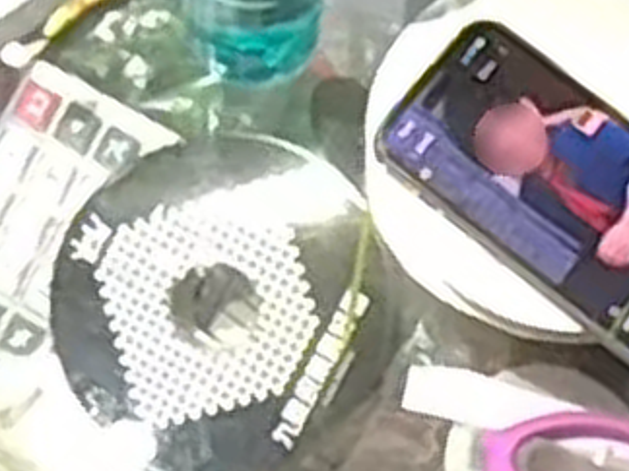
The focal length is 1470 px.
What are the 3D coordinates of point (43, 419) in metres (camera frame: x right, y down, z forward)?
(-0.123, 0.084, 0.662)

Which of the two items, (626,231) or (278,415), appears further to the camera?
(278,415)

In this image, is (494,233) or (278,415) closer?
(494,233)

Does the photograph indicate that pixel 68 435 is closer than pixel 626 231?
No

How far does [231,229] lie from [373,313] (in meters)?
0.070

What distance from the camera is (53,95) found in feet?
2.158

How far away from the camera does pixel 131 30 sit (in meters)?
0.673

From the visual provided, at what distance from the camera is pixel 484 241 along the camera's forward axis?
0.547 meters

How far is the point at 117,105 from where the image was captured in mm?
659

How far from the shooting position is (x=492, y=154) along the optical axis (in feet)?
1.807

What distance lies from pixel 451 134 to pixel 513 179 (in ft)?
0.092

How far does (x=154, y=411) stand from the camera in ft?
2.051

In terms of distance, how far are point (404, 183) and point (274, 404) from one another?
0.118m

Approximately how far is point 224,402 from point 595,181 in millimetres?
178

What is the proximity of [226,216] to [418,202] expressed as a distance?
0.101 meters

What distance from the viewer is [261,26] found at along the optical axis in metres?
0.597

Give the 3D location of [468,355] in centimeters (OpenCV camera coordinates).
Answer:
(6.4, 5.0, 61.5)

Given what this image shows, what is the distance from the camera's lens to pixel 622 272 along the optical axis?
545 millimetres

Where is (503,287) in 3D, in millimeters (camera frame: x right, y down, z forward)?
(70, 20, 550)

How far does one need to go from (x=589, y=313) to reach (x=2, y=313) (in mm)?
274

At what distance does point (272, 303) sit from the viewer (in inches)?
24.19
